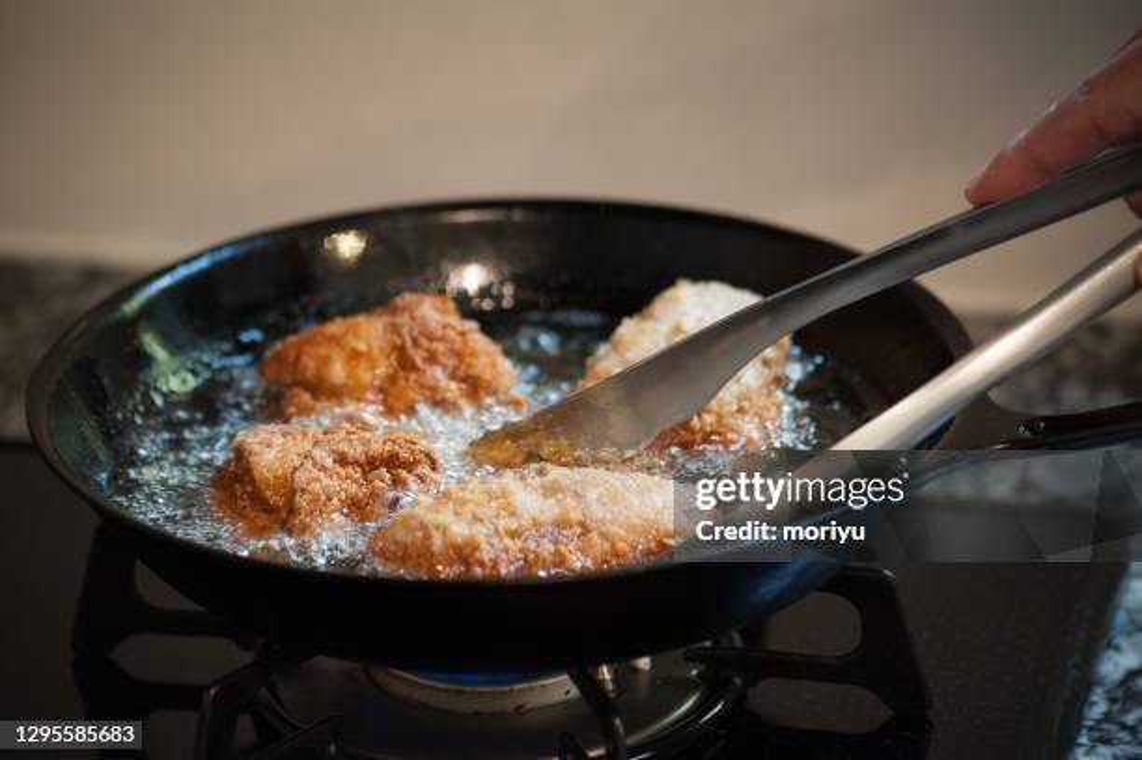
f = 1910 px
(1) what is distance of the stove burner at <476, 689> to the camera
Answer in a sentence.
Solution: The distance from the camera to the stove burner at <476, 689> is 51.1 cm.
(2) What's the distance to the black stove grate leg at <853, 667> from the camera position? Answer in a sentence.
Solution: The distance between the lens and the black stove grate leg at <853, 667> is 52.0 cm.
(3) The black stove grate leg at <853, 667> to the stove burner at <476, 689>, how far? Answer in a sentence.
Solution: distance from the black stove grate leg at <853, 667> to the stove burner at <476, 689> is roughly 10.3 cm
